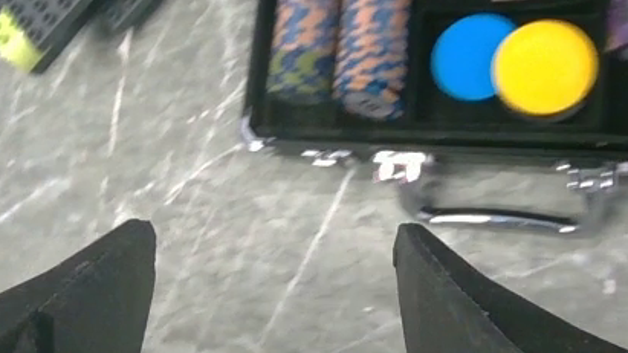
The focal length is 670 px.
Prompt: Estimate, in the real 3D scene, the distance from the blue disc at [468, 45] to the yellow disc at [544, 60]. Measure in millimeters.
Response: 46 millimeters

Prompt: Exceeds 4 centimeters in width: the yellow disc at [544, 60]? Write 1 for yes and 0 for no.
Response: 1

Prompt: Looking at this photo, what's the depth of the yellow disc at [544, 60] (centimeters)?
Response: 34.8 centimeters

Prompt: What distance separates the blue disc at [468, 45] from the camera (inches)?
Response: 14.9 inches

